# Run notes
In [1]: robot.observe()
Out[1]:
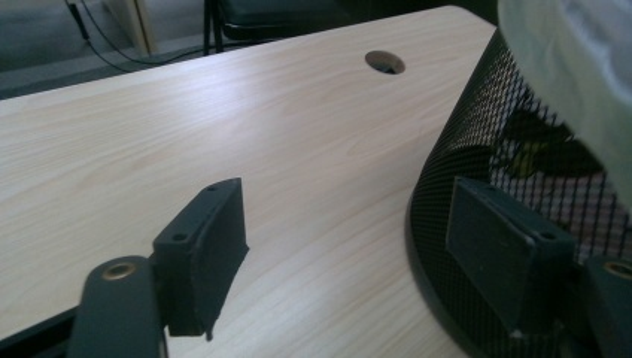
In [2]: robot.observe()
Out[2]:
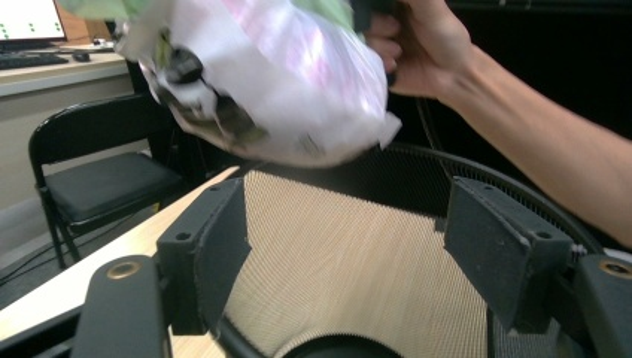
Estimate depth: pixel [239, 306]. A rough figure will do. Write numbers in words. Forty-six centimetres.
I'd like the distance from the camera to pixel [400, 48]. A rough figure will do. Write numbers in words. Twenty-seven centimetres.
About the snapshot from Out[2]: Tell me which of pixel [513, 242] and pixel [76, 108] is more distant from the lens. Pixel [76, 108].
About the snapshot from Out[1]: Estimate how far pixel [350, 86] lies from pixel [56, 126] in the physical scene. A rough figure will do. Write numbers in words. Twenty-six centimetres.
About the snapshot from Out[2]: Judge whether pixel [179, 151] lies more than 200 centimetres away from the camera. Nope.
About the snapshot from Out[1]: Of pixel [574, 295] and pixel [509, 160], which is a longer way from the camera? Pixel [509, 160].
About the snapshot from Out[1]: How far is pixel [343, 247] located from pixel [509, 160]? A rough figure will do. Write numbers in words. Eleven centimetres.
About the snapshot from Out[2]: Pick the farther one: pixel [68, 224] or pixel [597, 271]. Pixel [68, 224].
